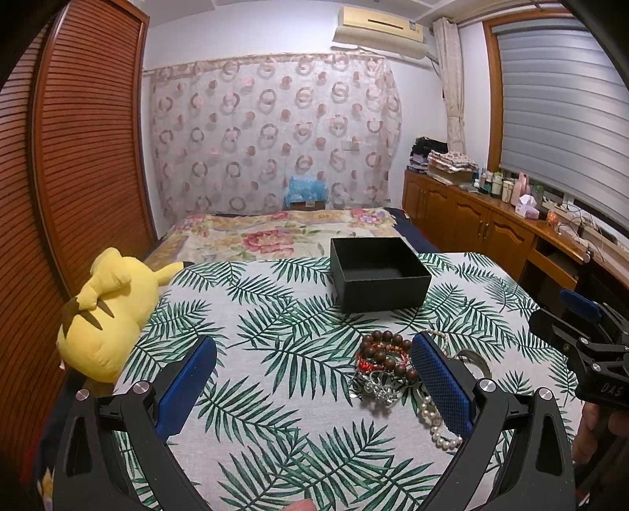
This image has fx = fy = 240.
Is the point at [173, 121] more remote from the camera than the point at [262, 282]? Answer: Yep.
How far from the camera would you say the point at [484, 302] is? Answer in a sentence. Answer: It's 0.34 meters away.
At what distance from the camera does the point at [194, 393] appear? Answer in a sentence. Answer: It's roughly 0.08 meters from the lens.
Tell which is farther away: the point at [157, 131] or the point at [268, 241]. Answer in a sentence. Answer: It's the point at [157, 131].
